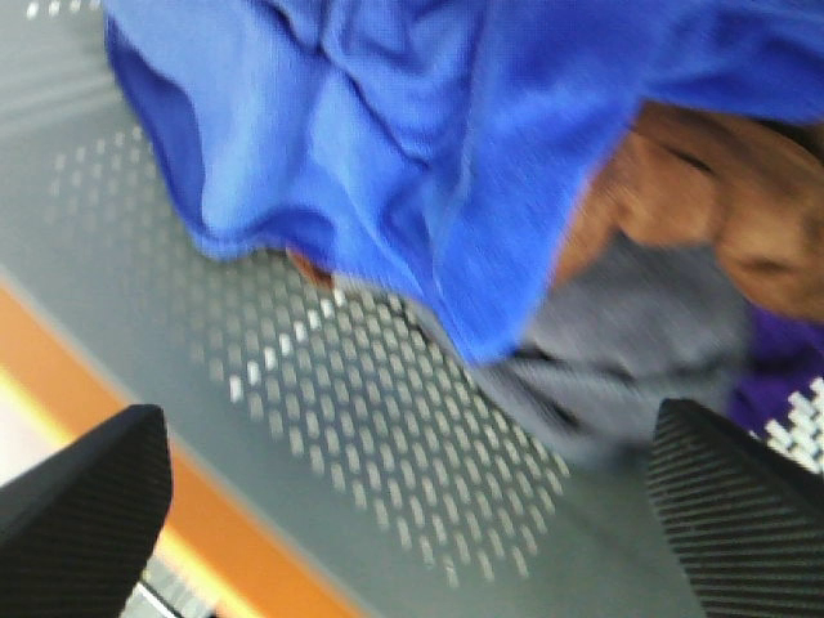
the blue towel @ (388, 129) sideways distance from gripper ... left: 6 millimetres
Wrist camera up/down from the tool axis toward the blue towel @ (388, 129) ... up
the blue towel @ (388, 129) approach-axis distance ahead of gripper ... 138 millimetres
